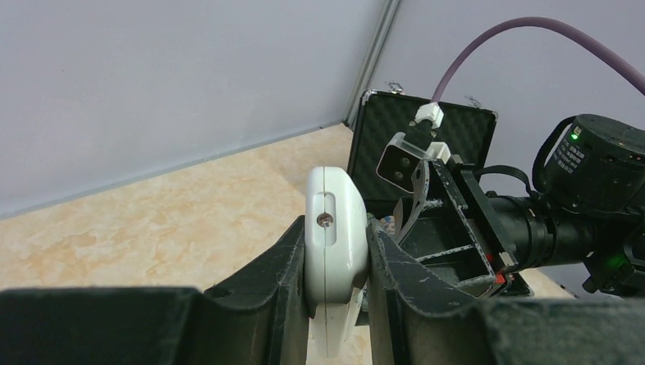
The spot at pixel 579,239 to the spot at pixel 209,39, how far? Give it in centimetres. Number only.
55

Where along the depth axis is the spot at pixel 209,39, counting from the camera? Give it in centimetres. Number only.
57

How distant is the spot at pixel 554,202 from the spot at pixel 536,135? Give it in centimetres. Number only.
54

